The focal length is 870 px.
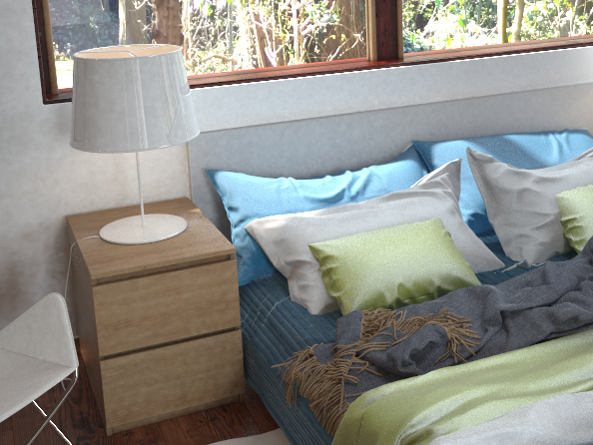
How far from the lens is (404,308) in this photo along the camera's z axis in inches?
100

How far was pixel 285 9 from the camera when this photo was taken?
3326 mm

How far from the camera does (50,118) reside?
300cm

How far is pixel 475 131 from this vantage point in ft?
11.8

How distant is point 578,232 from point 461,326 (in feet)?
2.66

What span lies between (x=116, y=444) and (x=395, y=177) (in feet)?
4.35

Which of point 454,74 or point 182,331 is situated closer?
point 182,331

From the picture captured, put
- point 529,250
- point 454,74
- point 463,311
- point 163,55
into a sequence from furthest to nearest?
point 454,74 > point 529,250 > point 163,55 > point 463,311

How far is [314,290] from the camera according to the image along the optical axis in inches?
108

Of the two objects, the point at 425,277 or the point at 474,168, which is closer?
the point at 425,277

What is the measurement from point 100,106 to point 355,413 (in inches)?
46.5

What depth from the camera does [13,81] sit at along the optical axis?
115 inches

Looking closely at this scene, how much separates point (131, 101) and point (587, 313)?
4.68 ft

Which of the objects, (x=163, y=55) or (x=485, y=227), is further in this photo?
(x=485, y=227)

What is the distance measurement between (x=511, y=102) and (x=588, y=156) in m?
0.42

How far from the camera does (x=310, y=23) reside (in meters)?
3.38

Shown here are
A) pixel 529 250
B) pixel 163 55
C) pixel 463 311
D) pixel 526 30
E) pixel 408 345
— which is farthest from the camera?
pixel 526 30

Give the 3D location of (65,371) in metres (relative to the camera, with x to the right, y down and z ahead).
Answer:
(-0.61, 0.39, 2.42)

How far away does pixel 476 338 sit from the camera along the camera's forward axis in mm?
2350

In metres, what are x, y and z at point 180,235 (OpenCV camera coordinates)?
(-0.37, 0.04, 2.83)

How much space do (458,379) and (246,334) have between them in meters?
0.91

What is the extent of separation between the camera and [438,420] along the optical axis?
197 cm

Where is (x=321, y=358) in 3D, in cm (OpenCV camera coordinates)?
(7, 37, 244)
